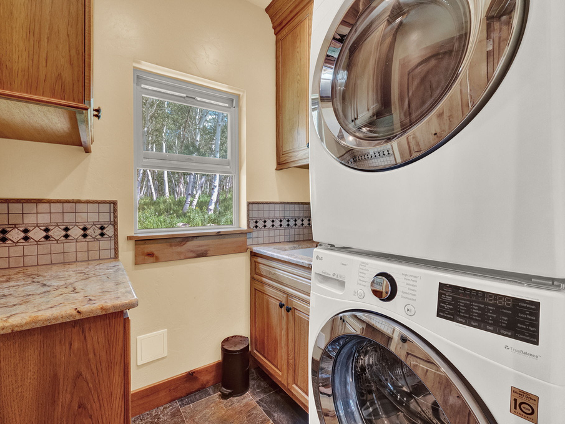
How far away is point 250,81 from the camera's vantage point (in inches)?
78.9

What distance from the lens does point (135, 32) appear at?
5.14ft

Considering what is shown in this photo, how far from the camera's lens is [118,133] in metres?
1.53

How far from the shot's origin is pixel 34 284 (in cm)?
100

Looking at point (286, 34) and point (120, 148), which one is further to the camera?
point (286, 34)

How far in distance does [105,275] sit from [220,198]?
0.98 meters

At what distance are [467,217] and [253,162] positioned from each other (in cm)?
162

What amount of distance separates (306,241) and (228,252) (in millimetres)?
703

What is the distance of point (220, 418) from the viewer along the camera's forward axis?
4.91 ft

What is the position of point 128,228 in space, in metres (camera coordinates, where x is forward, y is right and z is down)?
(1.55, -0.89, 0.10)

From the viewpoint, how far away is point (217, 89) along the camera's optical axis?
75.5 inches

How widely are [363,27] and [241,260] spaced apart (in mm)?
1540

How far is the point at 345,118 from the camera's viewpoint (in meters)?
0.83

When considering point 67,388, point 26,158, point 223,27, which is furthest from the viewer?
point 223,27

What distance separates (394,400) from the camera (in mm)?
796

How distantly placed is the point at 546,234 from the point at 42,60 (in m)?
1.29

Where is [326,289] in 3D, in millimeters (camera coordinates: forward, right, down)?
(845, 133, 235)

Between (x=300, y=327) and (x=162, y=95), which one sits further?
(x=162, y=95)

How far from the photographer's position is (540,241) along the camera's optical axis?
1.59 ft

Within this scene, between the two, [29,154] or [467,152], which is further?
[29,154]

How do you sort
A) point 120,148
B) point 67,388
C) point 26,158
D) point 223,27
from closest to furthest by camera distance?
point 67,388 < point 26,158 < point 120,148 < point 223,27

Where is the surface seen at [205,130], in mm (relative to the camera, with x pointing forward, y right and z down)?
(1949, -555, -583)

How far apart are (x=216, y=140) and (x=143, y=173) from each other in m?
0.56
